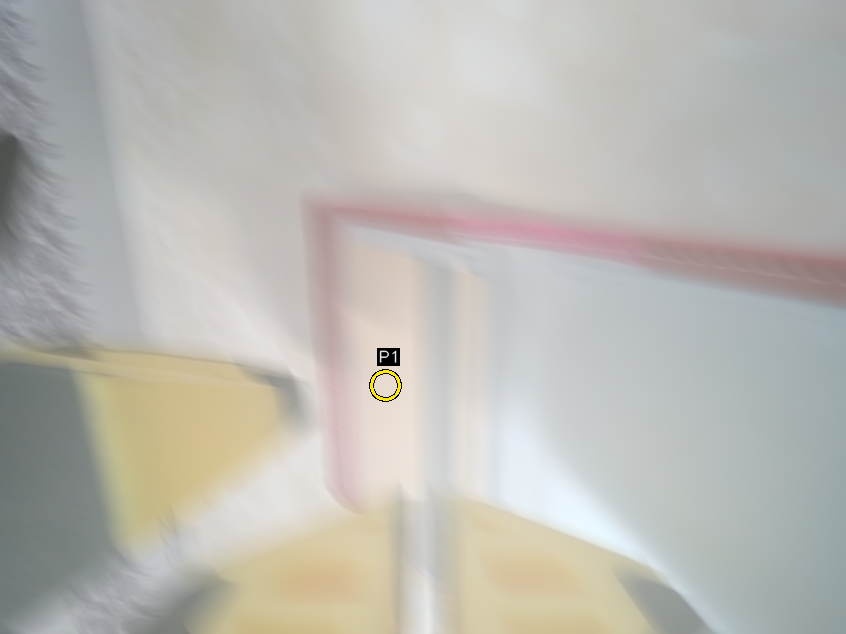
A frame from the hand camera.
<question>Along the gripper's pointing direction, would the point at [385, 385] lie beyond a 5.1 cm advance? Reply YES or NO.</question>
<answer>YES.</answer>
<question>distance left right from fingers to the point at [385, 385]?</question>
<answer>1.2 cm left, more or less.</answer>
